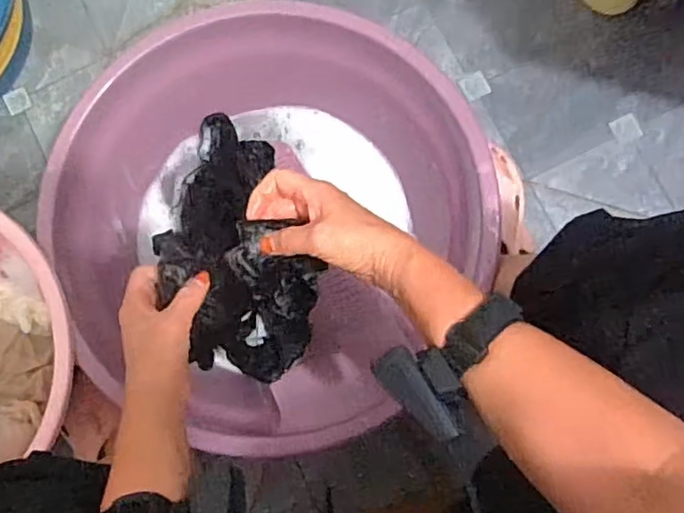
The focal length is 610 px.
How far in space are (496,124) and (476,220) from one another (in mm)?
236

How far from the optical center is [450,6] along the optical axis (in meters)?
0.87

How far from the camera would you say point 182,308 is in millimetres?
488

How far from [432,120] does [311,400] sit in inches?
13.28

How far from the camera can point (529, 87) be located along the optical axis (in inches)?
33.85

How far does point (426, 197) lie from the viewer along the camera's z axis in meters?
0.77

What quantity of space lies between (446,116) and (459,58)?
0.724ft

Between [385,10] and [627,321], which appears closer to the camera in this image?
[627,321]

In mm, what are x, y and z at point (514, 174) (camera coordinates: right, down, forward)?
(215, -105, 815)

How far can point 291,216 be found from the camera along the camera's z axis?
0.51 meters

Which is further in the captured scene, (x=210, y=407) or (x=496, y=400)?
(x=210, y=407)

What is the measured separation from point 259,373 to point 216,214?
18.8 centimetres

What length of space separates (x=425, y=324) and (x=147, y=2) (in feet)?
2.25

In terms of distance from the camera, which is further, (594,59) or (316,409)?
(594,59)

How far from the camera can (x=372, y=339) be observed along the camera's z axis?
64.5 centimetres

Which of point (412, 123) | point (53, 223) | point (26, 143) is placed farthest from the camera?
point (26, 143)

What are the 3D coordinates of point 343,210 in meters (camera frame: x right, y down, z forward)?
(-0.002, -0.035, 0.471)

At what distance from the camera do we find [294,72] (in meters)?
0.77

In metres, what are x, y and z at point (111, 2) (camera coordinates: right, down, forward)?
(-0.341, -0.373, 0.857)

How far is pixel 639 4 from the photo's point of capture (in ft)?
2.83

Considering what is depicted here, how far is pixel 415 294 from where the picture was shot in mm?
445

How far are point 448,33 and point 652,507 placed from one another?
2.240 feet

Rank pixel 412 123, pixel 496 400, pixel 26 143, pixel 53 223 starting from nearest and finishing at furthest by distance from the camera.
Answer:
1. pixel 496 400
2. pixel 53 223
3. pixel 412 123
4. pixel 26 143
